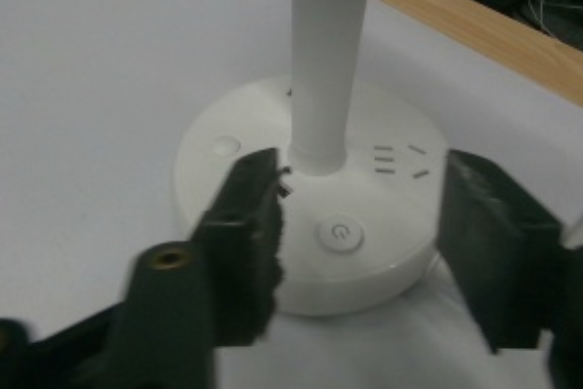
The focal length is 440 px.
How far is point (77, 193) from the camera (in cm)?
19.8
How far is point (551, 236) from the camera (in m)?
0.07
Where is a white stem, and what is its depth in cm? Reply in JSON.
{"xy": [330, 41], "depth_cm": 13.2}
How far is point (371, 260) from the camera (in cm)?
14.9
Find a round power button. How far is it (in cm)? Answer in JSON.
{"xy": [341, 231], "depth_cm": 15.5}
